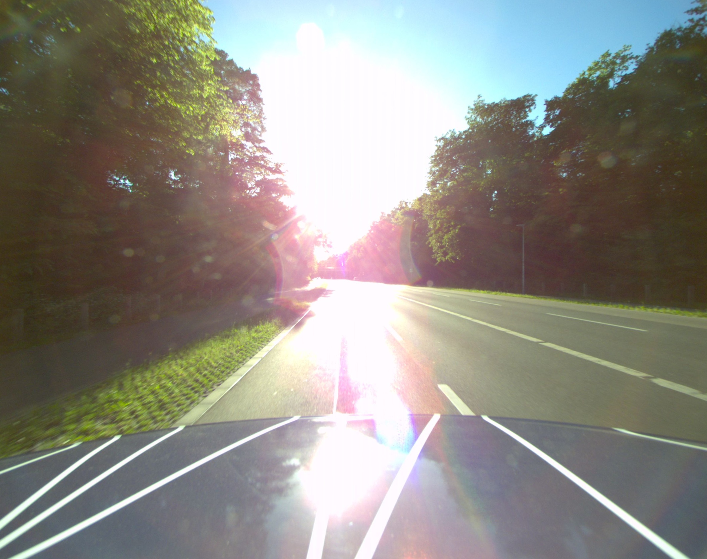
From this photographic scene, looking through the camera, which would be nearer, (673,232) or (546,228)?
(673,232)

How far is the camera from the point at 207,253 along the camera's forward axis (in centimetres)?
1444

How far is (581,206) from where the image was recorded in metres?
19.0

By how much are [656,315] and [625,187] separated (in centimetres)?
1182

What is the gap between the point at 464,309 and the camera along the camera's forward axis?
12384 mm

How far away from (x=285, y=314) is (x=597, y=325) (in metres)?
10.7

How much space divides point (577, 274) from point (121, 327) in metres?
27.4

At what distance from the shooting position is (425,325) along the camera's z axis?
8.83m

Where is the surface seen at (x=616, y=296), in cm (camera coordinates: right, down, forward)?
(1462, 93, 1563)

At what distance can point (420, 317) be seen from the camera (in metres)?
10.5

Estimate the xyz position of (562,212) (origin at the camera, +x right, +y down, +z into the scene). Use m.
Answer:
(14.36, -4.64, 19.18)

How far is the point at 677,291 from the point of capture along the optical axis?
13.3 meters

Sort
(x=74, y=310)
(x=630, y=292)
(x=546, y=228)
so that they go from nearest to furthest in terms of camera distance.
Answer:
1. (x=74, y=310)
2. (x=630, y=292)
3. (x=546, y=228)

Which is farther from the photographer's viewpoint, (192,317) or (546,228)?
(546,228)

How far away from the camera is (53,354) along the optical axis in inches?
234

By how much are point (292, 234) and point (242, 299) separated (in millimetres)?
32407

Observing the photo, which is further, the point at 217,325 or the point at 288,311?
the point at 288,311

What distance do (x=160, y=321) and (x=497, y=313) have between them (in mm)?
13417

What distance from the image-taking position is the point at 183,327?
30.2 feet

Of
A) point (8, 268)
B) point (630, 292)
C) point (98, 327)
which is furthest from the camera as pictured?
point (630, 292)

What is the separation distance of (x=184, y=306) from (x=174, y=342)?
8.41 metres

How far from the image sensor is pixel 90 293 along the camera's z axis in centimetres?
1040

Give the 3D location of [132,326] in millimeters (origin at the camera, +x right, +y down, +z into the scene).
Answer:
(-7634, 1610, 9136)
